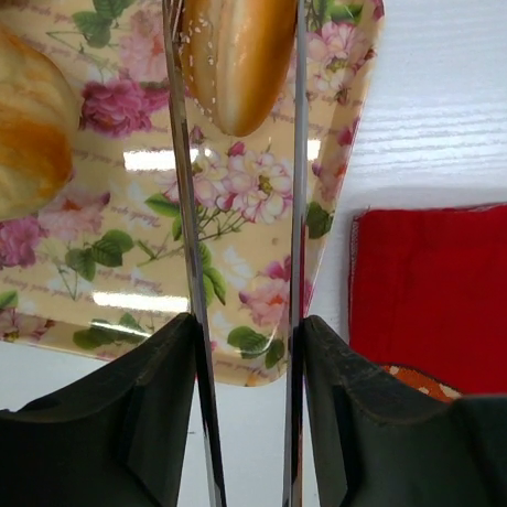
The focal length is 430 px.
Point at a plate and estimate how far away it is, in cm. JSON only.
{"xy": [82, 276], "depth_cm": 22.6}
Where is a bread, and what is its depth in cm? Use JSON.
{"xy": [238, 41], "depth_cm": 15.7}
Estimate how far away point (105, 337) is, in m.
0.233
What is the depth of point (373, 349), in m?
0.239
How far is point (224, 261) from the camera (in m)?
0.229
